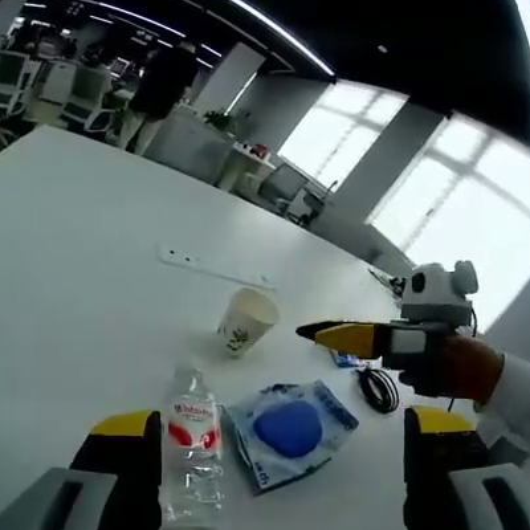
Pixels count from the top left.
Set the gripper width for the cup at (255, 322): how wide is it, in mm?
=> approximately 61 millimetres
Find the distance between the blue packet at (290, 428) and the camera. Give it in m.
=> approximately 0.322 metres
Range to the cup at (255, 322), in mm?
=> approximately 351 millimetres
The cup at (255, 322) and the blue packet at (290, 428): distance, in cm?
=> approximately 14.4 centimetres
